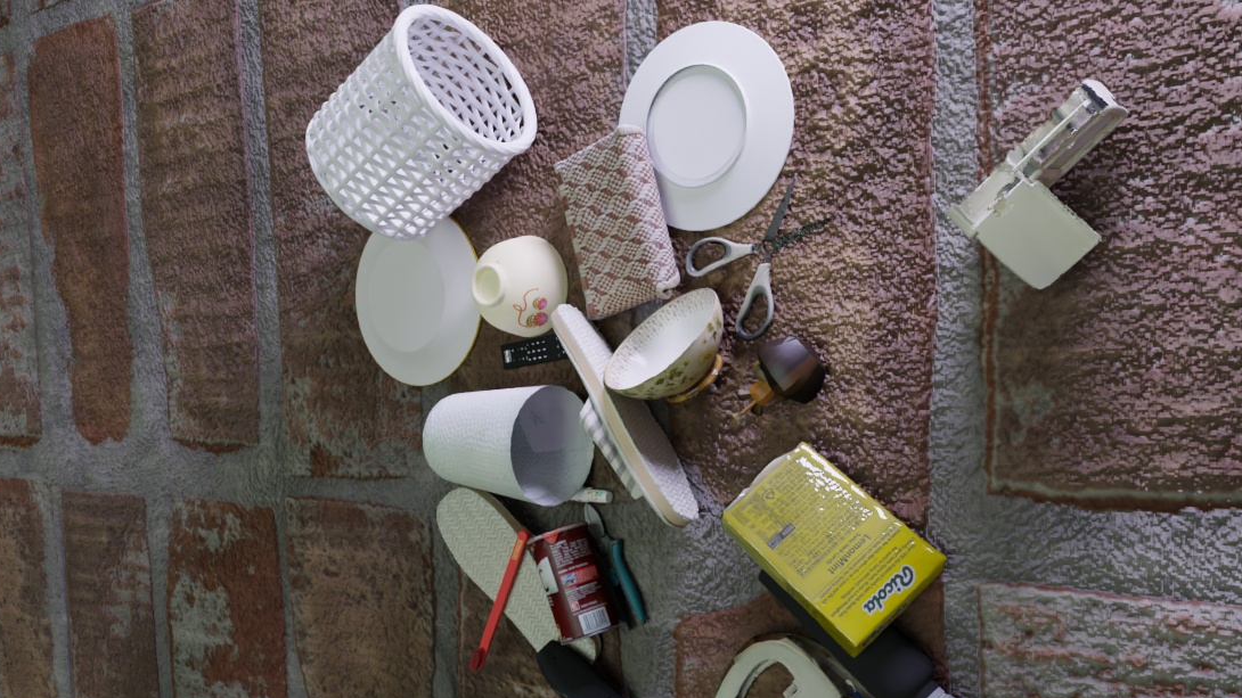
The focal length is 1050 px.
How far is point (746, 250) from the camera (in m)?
1.036
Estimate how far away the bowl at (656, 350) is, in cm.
105.7
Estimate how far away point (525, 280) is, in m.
1.159
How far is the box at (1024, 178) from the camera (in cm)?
79.9
